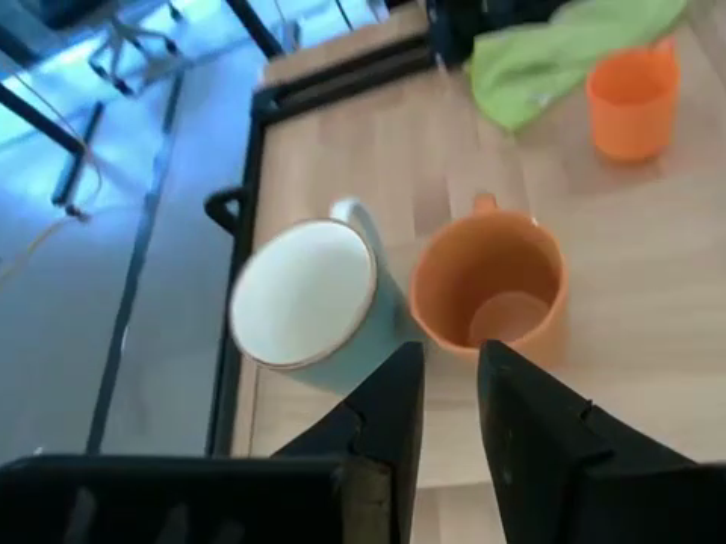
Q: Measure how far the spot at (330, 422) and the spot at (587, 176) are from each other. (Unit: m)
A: about 0.55 m
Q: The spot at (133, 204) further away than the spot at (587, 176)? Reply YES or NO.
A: YES
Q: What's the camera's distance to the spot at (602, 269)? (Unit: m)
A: about 0.33 m
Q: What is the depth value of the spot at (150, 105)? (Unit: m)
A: about 2.81 m
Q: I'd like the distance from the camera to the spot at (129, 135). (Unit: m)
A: about 2.74 m
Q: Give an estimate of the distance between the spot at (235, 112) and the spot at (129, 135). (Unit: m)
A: about 0.71 m
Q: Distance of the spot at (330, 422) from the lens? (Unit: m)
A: about 0.07 m
